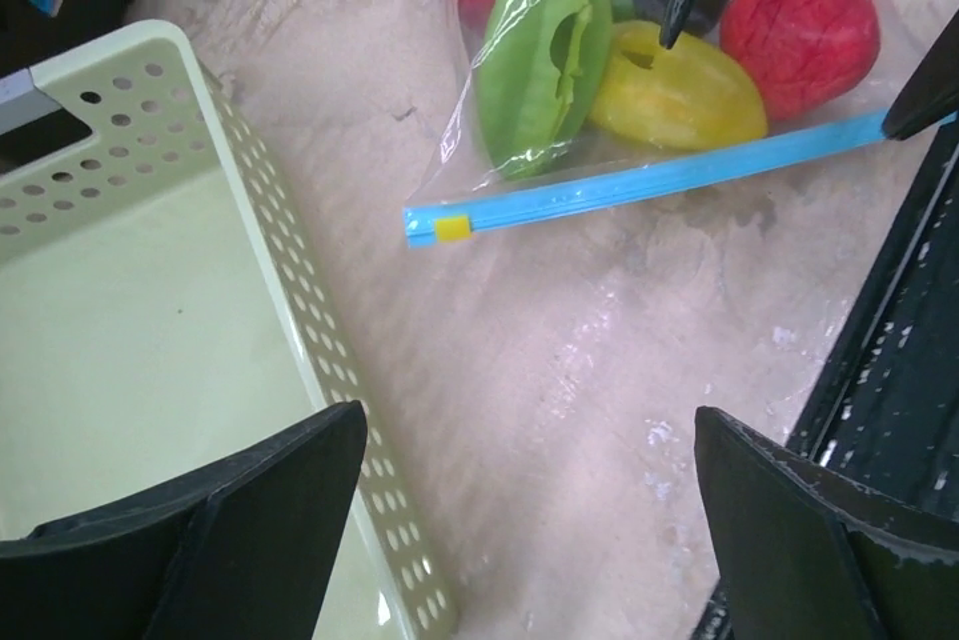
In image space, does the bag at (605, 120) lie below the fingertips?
no
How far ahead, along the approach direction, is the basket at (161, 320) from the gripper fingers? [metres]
0.118 metres
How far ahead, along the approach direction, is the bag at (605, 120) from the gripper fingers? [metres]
0.169 metres
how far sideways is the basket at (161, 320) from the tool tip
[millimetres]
198 millimetres left
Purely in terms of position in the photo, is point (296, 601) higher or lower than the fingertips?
lower
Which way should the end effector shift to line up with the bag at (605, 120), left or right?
right
